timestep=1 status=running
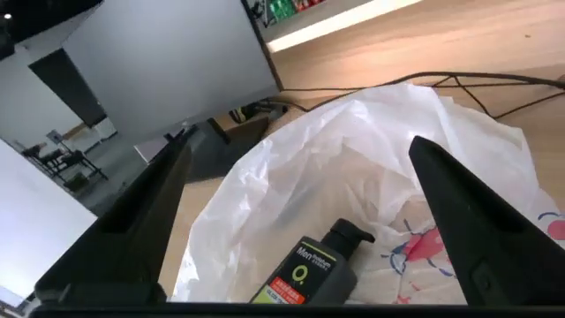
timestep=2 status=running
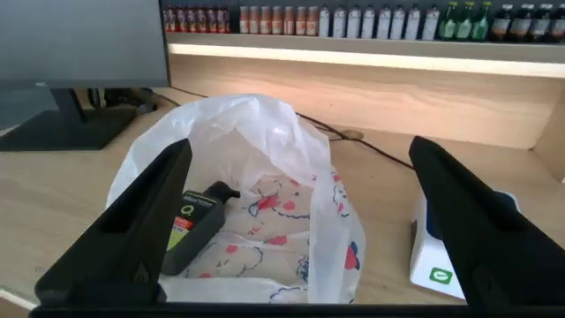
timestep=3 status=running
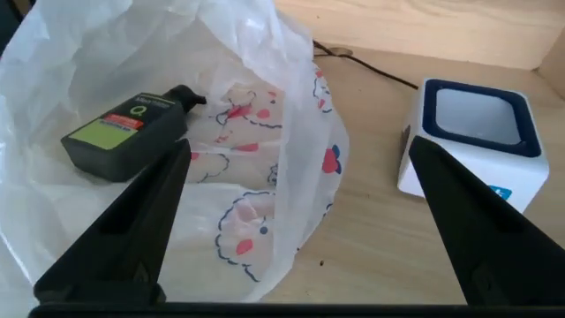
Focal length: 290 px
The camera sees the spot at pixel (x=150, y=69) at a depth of 34 centimeters.
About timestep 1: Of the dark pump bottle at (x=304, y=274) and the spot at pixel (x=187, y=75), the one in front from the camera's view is the dark pump bottle at (x=304, y=274).
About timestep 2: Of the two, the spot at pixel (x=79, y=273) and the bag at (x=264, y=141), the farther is the bag at (x=264, y=141).
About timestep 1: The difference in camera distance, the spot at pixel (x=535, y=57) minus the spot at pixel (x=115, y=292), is 28 centimeters.
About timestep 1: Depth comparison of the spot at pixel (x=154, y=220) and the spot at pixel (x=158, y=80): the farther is the spot at pixel (x=158, y=80).
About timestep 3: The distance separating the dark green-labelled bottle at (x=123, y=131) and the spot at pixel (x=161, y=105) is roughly 5 centimeters.
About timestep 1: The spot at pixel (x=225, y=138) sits 67 centimeters from the camera.
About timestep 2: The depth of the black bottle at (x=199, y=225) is 34 centimeters.
